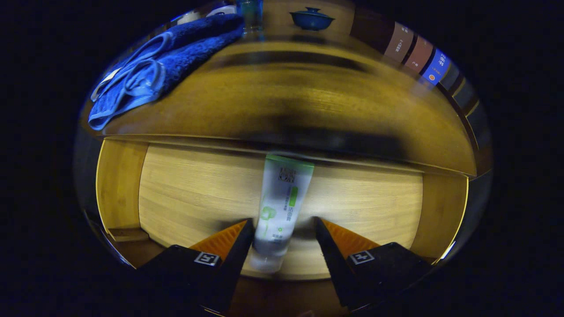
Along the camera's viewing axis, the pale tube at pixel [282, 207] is 127mm out.
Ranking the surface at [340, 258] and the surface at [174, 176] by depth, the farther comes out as the surface at [174, 176].
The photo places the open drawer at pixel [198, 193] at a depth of 150mm.
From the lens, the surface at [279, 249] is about 124mm away.
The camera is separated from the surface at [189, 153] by 159mm.
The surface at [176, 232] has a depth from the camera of 136mm.
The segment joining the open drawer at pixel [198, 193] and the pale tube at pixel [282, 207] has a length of 105mm.
